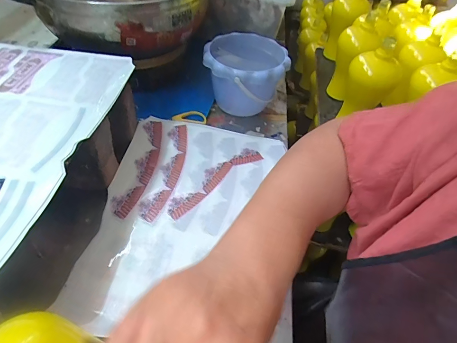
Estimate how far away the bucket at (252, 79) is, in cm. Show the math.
Edge pixels: (202, 64), (290, 64)
Physical size ≈ 18.0 cm
Size in the image = 290 - 202 = 88 px
Focal length ≈ 310 px
Distance from the camera = focal length · physical size / size in the image = 310 · 18.0 / 88 = 63.4 cm
